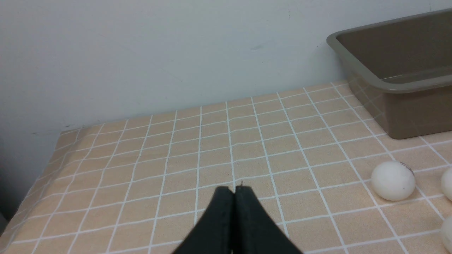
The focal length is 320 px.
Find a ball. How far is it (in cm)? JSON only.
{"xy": [392, 180], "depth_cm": 31.5}
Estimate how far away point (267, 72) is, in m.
0.590
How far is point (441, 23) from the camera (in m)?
0.510
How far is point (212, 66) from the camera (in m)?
0.582
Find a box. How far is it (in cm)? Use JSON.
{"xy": [399, 84], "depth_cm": 34.8}
